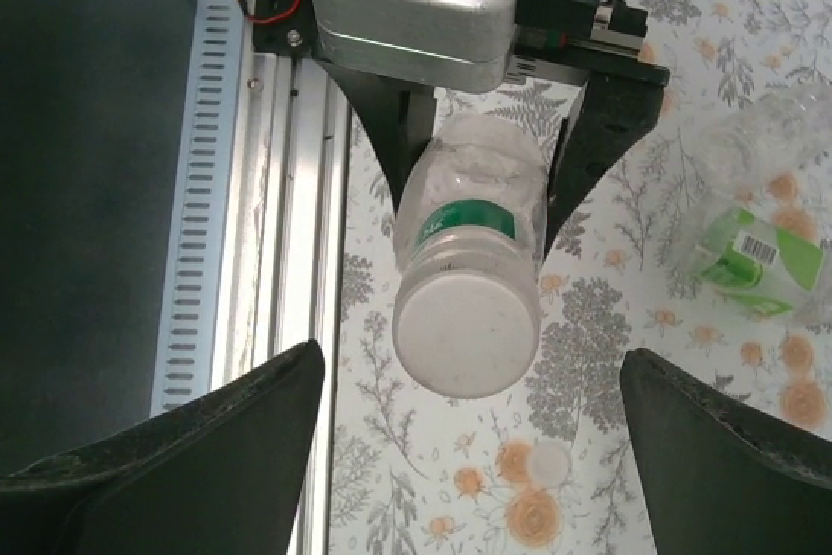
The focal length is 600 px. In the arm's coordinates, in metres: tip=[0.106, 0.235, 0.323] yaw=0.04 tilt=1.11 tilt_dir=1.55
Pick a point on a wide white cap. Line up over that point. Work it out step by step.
Wide white cap: at (464, 327)
Where the gripper would land: (465, 364)
Error right in the picture ≈ -0.001 m
Error up in the picture ≈ 0.009 m
Picture right, in the arm's axes = (cos(yaw), sin(yaw)) = (cos(0.04), sin(0.04)) = (0.999, 0.040)
Picture up, in the arm's axes = (-sin(yaw), cos(yaw)) = (-0.040, 0.999)
Move = error right * picture right + error up * picture up = -0.001 * (0.999, 0.040) + 0.009 * (-0.040, 0.999) = (-0.001, 0.009) m
Target = tip + move = (0.106, 0.235) + (-0.001, 0.009) = (0.105, 0.244) m
Distance to move = sqrt((-0.001)^2 + 0.009^2) = 0.009 m
Lined up before moving (within 0.02 m)? 0.009 < 0.02, so yes
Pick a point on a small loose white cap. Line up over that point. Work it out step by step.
Small loose white cap: at (553, 462)
Where the gripper would land: (465, 364)
Error right in the picture ≈ 0.094 m
Error up in the picture ≈ -0.041 m
Picture right, in the arm's axes = (cos(yaw), sin(yaw)) = (cos(0.04), sin(0.04)) = (0.999, 0.040)
Picture up, in the arm's axes = (-sin(yaw), cos(yaw)) = (-0.040, 0.999)
Move = error right * picture right + error up * picture up = 0.094 * (0.999, 0.040) + (-0.041) * (-0.040, 0.999) = (0.096, -0.037) m
Target = tip + move = (0.106, 0.235) + (0.096, -0.037) = (0.202, 0.198) m
Distance to move = sqrt(0.096^2 + (-0.037)^2) = 0.103 m
Lined up before moving (within 0.02 m)? 0.103 >= 0.02, so no
